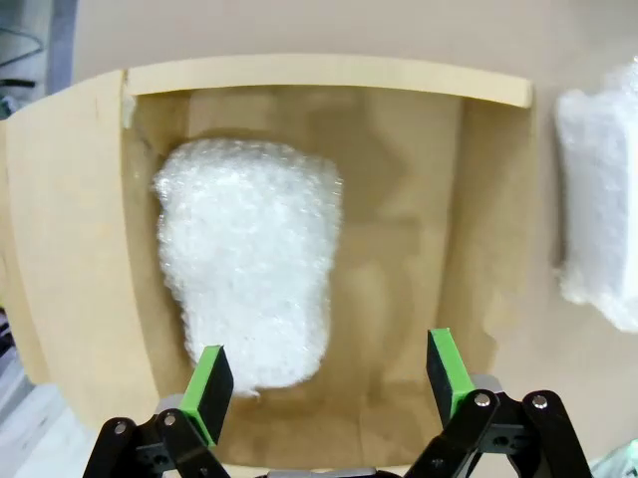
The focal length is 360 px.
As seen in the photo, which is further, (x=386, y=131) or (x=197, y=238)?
(x=386, y=131)

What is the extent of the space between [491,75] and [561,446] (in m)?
0.137

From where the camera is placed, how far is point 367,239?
244 mm

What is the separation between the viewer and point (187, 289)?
18.5cm

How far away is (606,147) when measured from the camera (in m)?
0.168

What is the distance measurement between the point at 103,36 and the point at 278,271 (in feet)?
0.716

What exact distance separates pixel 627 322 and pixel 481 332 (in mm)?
116

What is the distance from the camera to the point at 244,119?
0.218 m

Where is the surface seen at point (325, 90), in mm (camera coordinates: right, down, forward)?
(2, -97, 214)

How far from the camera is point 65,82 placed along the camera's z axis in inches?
39.77

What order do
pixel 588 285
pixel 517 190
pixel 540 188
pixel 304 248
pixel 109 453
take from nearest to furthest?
1. pixel 109 453
2. pixel 517 190
3. pixel 304 248
4. pixel 588 285
5. pixel 540 188

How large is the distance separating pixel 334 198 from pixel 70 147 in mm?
142

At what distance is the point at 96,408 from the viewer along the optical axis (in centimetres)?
20.1

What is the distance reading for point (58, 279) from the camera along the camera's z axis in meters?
0.170

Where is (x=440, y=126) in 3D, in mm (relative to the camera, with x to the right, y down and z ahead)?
(77, -77, 220)

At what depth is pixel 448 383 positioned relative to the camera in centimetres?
10.5

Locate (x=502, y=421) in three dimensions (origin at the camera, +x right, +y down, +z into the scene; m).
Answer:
(0.053, 0.052, 0.089)

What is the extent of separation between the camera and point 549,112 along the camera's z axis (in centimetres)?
21.9

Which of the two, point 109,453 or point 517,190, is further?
point 517,190

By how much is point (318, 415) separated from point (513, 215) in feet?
0.643

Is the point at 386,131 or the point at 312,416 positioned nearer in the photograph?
the point at 386,131

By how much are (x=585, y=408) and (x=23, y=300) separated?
569 millimetres

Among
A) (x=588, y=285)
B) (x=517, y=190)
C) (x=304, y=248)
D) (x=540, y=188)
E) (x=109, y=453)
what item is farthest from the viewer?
(x=540, y=188)
